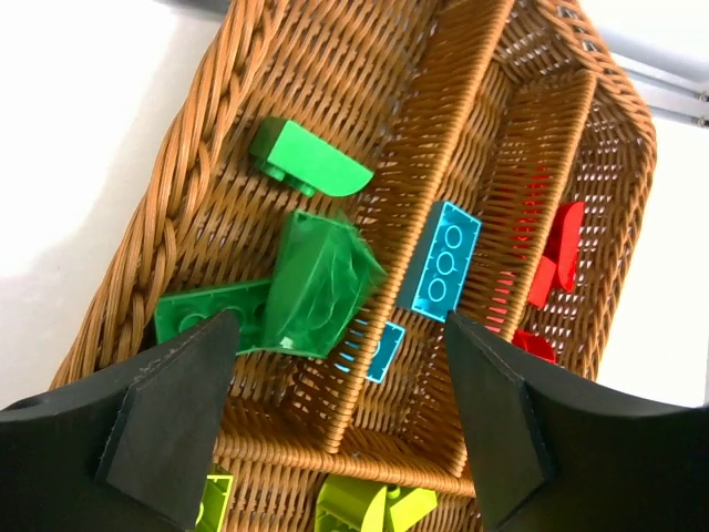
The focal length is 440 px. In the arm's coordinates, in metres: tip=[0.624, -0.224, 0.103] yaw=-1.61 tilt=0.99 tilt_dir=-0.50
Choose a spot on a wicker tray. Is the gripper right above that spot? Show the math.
Wicker tray: at (449, 88)
Going straight down, the gripper lands at: (295, 310)
Gap right in the picture: about 0.077 m
Gap up in the picture: about 0.102 m
Picture right, in the arm's axes = (cos(yaw), sin(yaw)) = (cos(-1.61), sin(-1.61)) = (-0.039, -0.999)
Picture up, in the arm's axes = (-sin(yaw), cos(yaw)) = (0.999, -0.039)
Move = gap right * picture right + gap up * picture up = 0.077 * (-0.039, -0.999) + 0.102 * (0.999, -0.039) = (0.099, -0.081) m
Goal = tip + move = (0.624, -0.224) + (0.099, -0.081) = (0.723, -0.305) m
Length of the move = sqrt(0.099^2 + (-0.081)^2) = 0.128 m
Lined up (within 0.02 m)? 0.128 >= 0.02, so no
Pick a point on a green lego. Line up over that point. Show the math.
Green lego: at (296, 157)
Going straight down, the gripper lands at: (295, 310)
Gap right in the picture: about 0.002 m
Gap up in the picture: about 0.062 m
Picture right, in the arm's axes = (cos(yaw), sin(yaw)) = (cos(-1.61), sin(-1.61)) = (-0.039, -0.999)
Picture up, in the arm's axes = (-sin(yaw), cos(yaw)) = (0.999, -0.039)
Move = gap right * picture right + gap up * picture up = 0.002 * (-0.039, -0.999) + 0.062 * (0.999, -0.039) = (0.062, -0.004) m
Goal = tip + move = (0.624, -0.224) + (0.062, -0.004) = (0.686, -0.228) m
Length of the move = sqrt(0.062^2 + (-0.004)^2) = 0.062 m
Lined up before moving (within 0.02 m)? 0.062 >= 0.02, so no
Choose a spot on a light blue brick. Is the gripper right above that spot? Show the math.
Light blue brick: at (432, 287)
Going straight down, the gripper lands at: (295, 310)
Gap right in the picture: about 0.091 m
Gap up in the picture: about 0.004 m
Picture right, in the arm's axes = (cos(yaw), sin(yaw)) = (cos(-1.61), sin(-1.61)) = (-0.039, -0.999)
Picture up, in the arm's axes = (-sin(yaw), cos(yaw)) = (0.999, -0.039)
Move = gap right * picture right + gap up * picture up = 0.091 * (-0.039, -0.999) + 0.004 * (0.999, -0.039) = (0.000, -0.091) m
Goal = tip + move = (0.624, -0.224) + (0.000, -0.091) = (0.624, -0.315) m
Length of the move = sqrt(0.000^2 + (-0.091)^2) = 0.091 m
Lined up (within 0.02 m)? 0.091 >= 0.02, so no
